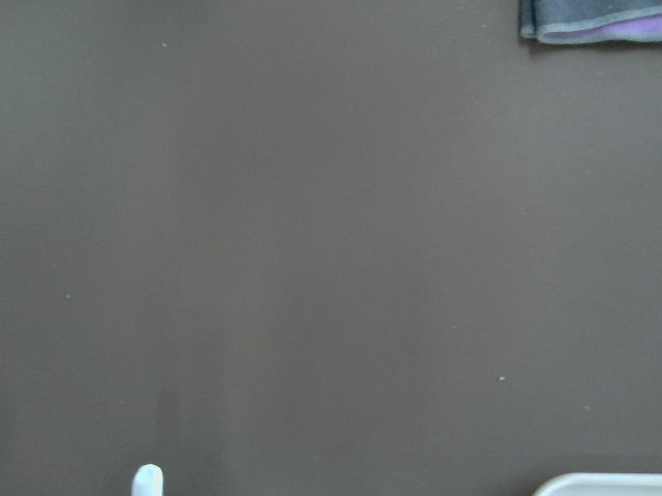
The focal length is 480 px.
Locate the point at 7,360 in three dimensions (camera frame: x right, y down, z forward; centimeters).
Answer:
(-26.2, 9.2, 38.4)

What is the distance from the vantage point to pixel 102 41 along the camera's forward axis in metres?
0.407

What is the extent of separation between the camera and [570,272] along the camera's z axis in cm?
30.5

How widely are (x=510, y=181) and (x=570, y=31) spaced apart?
0.111 meters

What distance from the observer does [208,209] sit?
0.364 m

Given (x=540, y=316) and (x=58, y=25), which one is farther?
(x=58, y=25)

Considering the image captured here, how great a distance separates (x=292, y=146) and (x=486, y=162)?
0.140 metres

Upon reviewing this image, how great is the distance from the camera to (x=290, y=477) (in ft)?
1.063

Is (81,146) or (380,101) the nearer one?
(380,101)

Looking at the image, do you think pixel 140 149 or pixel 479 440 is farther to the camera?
pixel 140 149

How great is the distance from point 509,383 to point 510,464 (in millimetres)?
49

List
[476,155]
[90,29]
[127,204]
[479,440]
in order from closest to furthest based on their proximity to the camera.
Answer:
1. [479,440]
2. [476,155]
3. [127,204]
4. [90,29]

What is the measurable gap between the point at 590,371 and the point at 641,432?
0.044 meters

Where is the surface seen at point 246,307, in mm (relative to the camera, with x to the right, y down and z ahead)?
(-62, 44, 347)

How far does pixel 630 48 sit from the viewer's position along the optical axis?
31.6 centimetres

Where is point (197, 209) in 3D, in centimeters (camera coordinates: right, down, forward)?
(-10.4, -2.9, 36.6)

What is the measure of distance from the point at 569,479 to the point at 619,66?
264 mm

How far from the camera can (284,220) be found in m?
0.350

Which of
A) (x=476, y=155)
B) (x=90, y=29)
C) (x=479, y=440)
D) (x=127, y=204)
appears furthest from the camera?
(x=90, y=29)

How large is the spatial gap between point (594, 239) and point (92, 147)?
0.383 m

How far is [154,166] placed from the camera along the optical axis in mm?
379

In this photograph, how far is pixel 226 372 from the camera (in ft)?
1.127

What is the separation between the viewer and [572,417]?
0.962 ft
